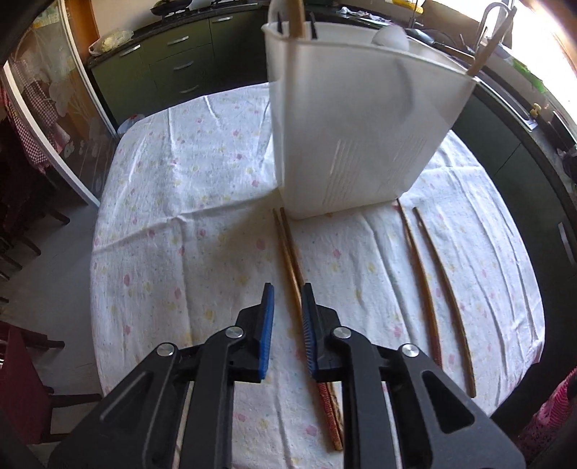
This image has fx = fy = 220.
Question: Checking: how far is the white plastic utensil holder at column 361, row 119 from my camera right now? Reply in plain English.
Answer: Looking through the camera, the white plastic utensil holder at column 361, row 119 is about 108 mm away.

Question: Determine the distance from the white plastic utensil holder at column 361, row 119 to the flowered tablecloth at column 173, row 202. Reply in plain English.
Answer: In the real scene, the white plastic utensil holder at column 361, row 119 and the flowered tablecloth at column 173, row 202 are separated by 198 mm, point to point.

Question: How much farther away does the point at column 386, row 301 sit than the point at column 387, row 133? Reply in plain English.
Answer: Measured from the camera, the point at column 386, row 301 sits behind the point at column 387, row 133 by 52 mm.

